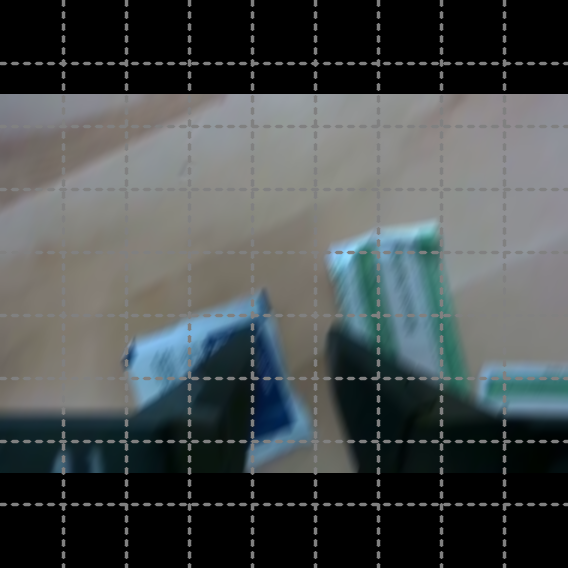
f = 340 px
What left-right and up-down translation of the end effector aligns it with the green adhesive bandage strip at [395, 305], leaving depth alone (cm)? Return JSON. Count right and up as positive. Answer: {"right_cm": 3.2, "up_cm": 1.2}
